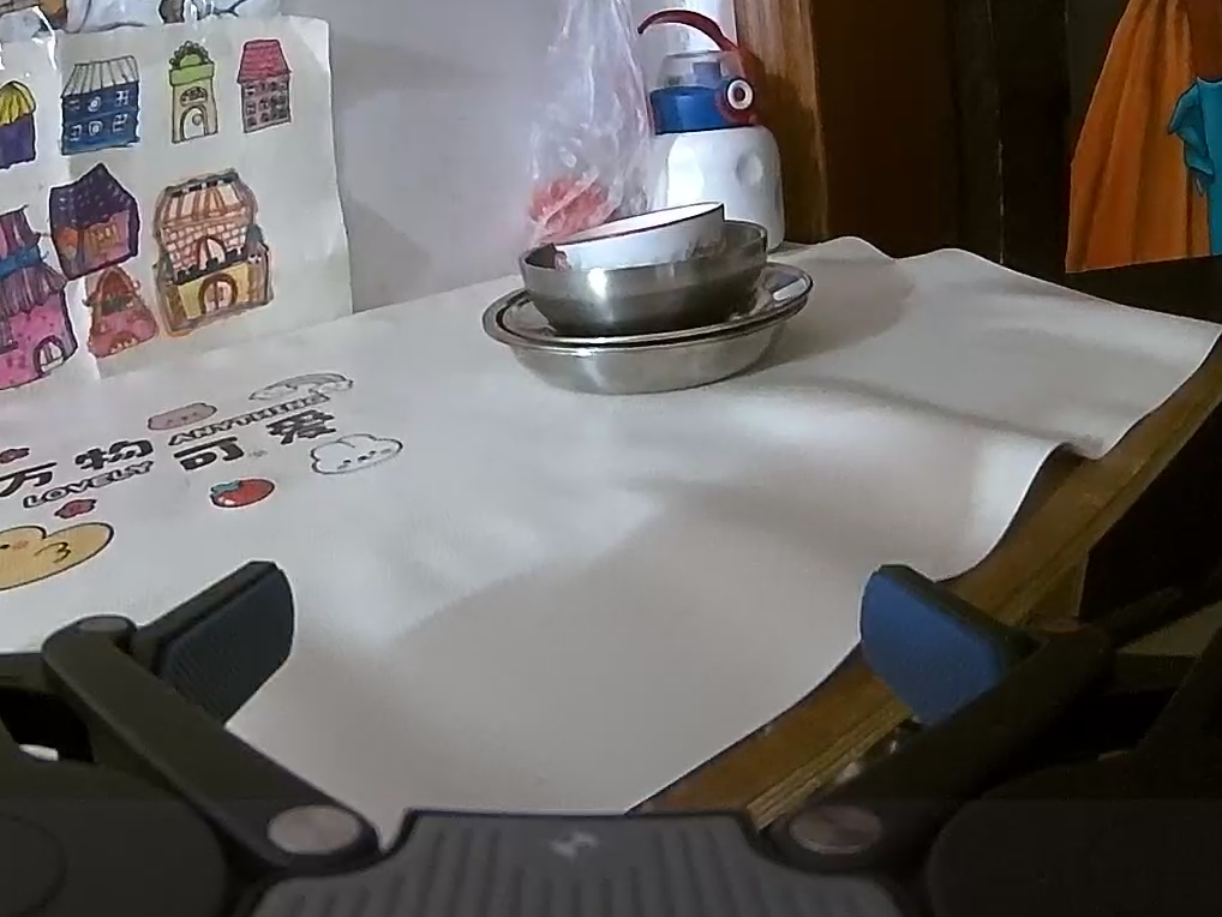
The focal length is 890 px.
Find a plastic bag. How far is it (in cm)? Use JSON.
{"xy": [597, 126], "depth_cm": 63.4}
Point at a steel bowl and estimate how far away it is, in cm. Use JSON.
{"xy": [636, 299], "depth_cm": 42.2}
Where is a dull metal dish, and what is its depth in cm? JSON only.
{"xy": [676, 359], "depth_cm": 41.1}
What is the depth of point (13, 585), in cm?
28.6
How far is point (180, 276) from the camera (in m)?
0.575
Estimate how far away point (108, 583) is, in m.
0.287
